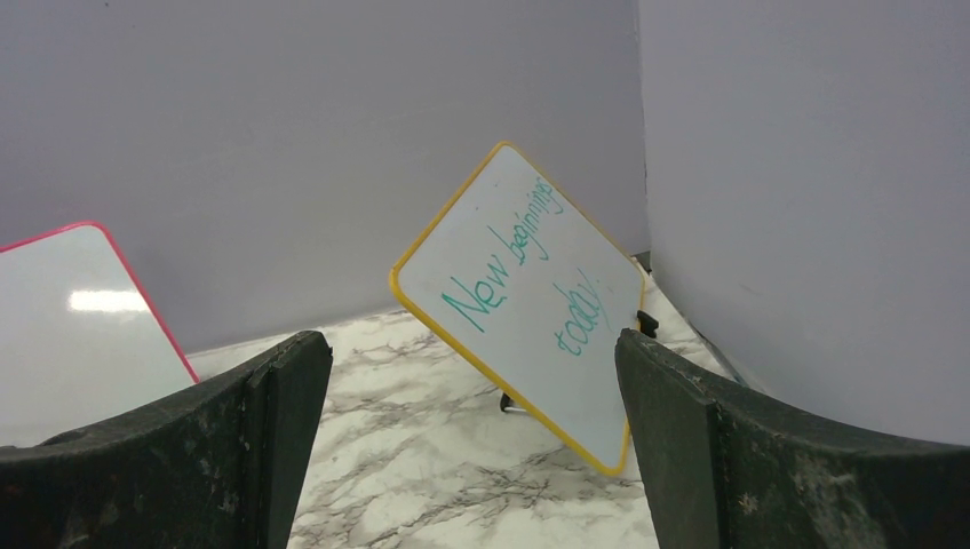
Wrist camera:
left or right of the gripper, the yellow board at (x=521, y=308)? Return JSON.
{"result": "right"}
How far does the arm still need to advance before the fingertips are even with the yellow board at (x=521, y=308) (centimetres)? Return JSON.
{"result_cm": 20.8}
